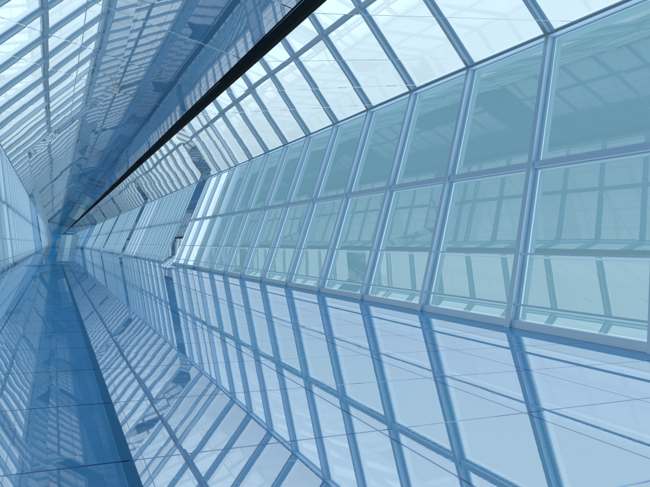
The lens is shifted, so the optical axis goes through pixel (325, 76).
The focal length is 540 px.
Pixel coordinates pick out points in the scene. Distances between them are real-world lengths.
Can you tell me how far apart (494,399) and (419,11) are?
4.47 meters

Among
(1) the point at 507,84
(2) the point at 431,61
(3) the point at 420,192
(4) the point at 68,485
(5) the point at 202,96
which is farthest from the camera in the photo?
(1) the point at 507,84

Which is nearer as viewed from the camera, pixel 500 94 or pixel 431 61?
pixel 431 61

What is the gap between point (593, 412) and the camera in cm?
326

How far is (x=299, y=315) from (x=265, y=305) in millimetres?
1326

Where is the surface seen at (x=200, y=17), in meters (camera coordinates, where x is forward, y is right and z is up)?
(6.98, -1.62, 0.76)

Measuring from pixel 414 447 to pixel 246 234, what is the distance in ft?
110

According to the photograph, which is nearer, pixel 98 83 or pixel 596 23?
pixel 98 83

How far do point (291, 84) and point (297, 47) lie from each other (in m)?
2.29

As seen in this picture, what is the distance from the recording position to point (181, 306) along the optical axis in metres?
8.25

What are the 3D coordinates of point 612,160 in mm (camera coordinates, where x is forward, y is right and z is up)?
(53615, 28655, -8443)

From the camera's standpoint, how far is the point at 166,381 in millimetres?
3662

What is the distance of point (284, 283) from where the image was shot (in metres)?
14.2

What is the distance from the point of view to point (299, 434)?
2.69 meters

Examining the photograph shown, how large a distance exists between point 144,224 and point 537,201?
1361 inches

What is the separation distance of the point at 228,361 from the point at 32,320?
3298 millimetres

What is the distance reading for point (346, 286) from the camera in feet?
114

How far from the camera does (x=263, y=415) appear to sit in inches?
118

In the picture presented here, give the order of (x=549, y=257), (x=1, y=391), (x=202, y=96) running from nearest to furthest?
(x=1, y=391)
(x=202, y=96)
(x=549, y=257)

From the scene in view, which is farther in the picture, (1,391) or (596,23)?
(596,23)

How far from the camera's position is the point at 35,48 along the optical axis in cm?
953

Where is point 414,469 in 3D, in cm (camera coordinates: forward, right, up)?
(230, 38, -169)

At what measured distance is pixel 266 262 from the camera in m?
16.0
